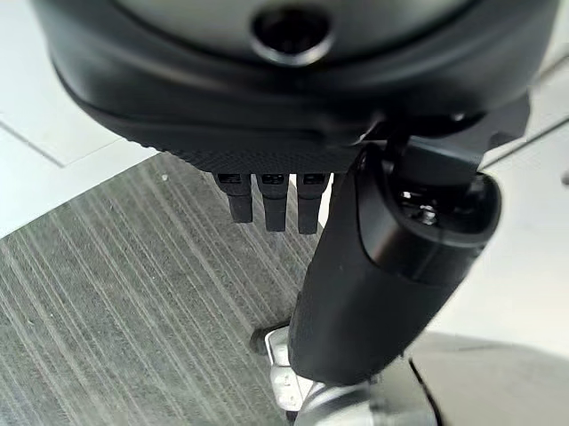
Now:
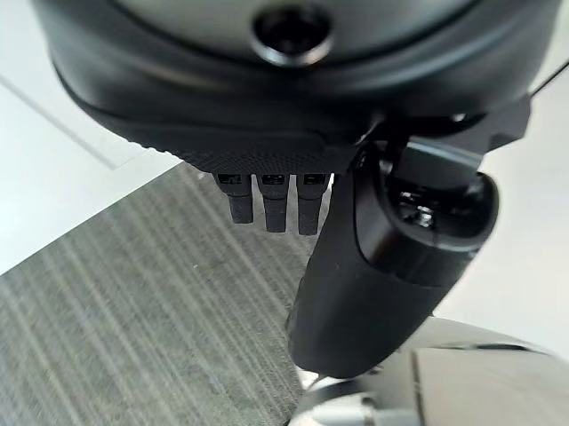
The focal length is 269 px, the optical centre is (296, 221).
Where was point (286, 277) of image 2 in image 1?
[253, 291]
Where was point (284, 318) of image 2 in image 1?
[248, 334]
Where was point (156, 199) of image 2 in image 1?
[112, 201]
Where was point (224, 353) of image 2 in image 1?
[183, 373]
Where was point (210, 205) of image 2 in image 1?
[173, 211]
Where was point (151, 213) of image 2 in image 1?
[105, 217]
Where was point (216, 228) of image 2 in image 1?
[179, 236]
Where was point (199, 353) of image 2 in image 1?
[154, 372]
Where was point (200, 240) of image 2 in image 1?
[161, 250]
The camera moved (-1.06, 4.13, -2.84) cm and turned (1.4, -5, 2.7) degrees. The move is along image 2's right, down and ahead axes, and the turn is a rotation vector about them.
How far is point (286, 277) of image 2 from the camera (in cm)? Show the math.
Same point in image 1: (253, 291)
Lens distortion: small
Corrected for the turn = (253, 291) rotated by (-1.4, 5, -2.7) degrees = (280, 299)
Parallax in y = 299 - 277 = 22 px
Pixels from centre = 299 - 221 = 78 px
Depth = (focal length * move down - pixels from centre * move ahead) / parallax = (269 * 4.13 - 78 * (-2.84)) / 22 = (1110.97 - (-221.52)) / 22 = 1332.49 / 22 = 60.6 cm
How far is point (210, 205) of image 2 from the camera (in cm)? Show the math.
Same point in image 1: (173, 211)
Lens distortion: small
Corrected for the turn = (173, 211) rotated by (-1.4, 5, -2.7) degrees = (200, 223)
Parallax in y = 223 - 205 = 18 px
Pixels from centre = 223 - 221 = 2 px
Depth = (focal length * move down - pixels from centre * move ahead) / parallax = (269 * 4.13 - 2 * (-2.84)) / 18 = (1110.97 - (-5.68)) / 18 = 1116.65 / 18 = 62.0 cm
